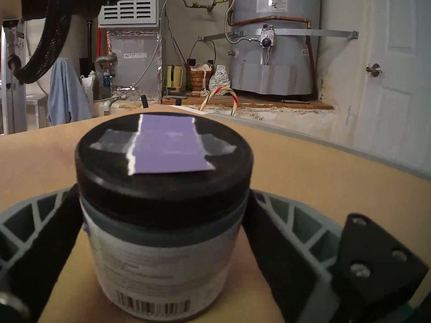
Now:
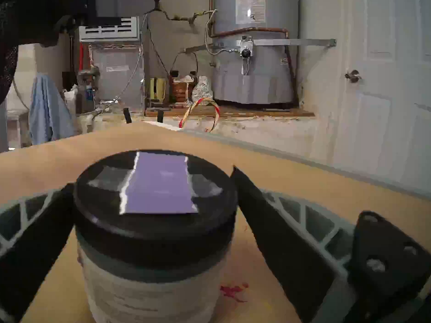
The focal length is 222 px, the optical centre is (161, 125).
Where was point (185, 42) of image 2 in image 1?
[204, 30]
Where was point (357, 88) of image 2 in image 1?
[378, 82]
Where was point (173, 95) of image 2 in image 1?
[190, 83]
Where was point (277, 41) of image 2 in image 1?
[298, 31]
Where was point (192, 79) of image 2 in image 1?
[209, 68]
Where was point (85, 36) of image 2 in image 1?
[104, 22]
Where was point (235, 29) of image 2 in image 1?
[256, 17]
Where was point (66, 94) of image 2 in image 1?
[84, 80]
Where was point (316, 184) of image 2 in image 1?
[348, 167]
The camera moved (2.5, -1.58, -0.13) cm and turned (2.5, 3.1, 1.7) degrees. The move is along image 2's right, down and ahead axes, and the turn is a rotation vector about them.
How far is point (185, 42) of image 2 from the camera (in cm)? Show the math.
In image 1: (204, 30)
Lens distortion: small
Corrected for the turn = (204, 30) rotated by (-2.5, -3.1, -1.7) degrees = (188, 41)
Disparity in x = 188 - 185 = 3 px, too small to triangulate
Estimated depth ≈ 192.9 cm
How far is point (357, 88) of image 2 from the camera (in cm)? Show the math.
In image 1: (378, 82)
Lens distortion: too large to triangulate
Estimated depth ≈ 105.1 cm
